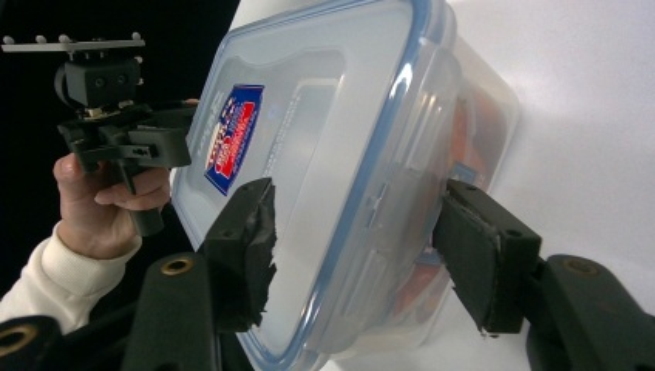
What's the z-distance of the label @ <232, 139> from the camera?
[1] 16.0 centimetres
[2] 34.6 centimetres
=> 1
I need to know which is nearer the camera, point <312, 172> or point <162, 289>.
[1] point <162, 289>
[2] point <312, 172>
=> 1
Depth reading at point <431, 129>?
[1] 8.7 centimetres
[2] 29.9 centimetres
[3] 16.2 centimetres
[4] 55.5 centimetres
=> 1
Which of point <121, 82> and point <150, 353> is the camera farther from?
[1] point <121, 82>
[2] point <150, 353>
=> 1
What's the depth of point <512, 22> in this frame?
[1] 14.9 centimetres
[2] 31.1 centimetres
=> 1
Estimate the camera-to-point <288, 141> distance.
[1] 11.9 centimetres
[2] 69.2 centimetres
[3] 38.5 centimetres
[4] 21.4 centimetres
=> 1
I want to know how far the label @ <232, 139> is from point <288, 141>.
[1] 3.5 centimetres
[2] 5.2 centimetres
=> 2
